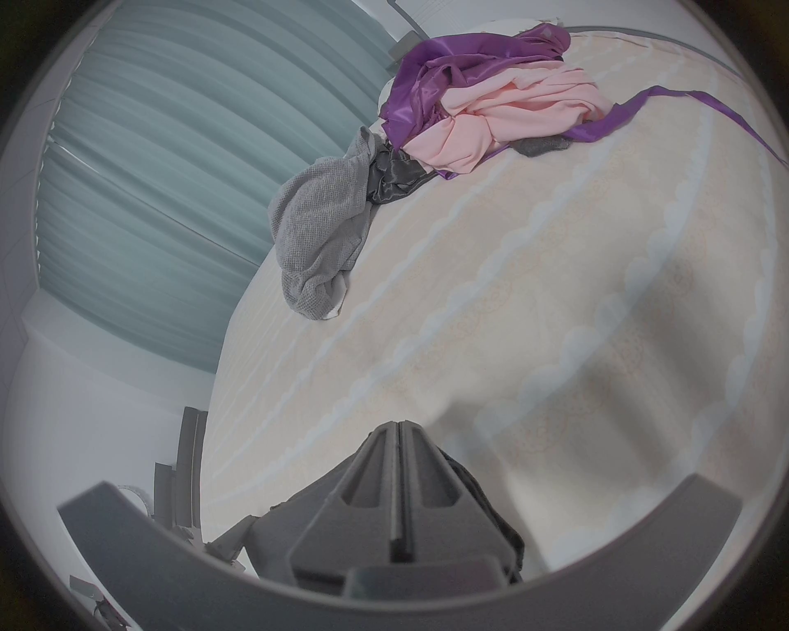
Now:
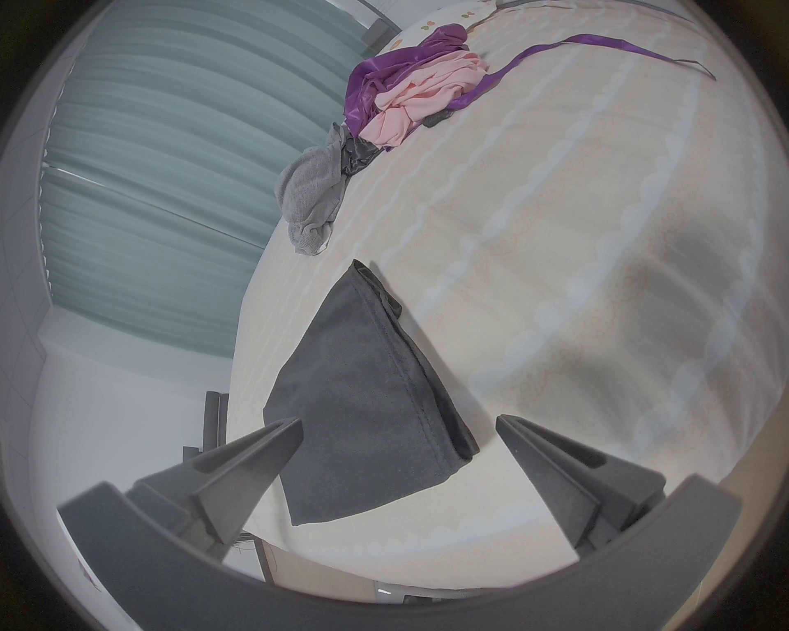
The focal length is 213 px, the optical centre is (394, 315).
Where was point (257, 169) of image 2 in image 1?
[261, 178]
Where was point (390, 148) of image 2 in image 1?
[451, 175]
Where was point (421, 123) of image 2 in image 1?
[509, 147]
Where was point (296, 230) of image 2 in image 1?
[293, 284]
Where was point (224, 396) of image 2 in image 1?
[203, 416]
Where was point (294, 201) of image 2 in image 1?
[294, 234]
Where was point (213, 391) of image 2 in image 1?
[192, 407]
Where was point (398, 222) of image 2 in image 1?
[510, 343]
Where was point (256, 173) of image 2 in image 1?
[259, 183]
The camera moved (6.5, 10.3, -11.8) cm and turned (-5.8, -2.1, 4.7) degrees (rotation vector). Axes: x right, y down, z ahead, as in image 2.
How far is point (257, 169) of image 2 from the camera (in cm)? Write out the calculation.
Same point in image 1: (261, 178)
Lens distortion: too large to triangulate
Depth by eye ≈ 108.0 cm
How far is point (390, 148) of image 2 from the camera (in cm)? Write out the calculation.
Same point in image 1: (451, 175)
Lens distortion: too large to triangulate
Depth by eye ≈ 31.0 cm
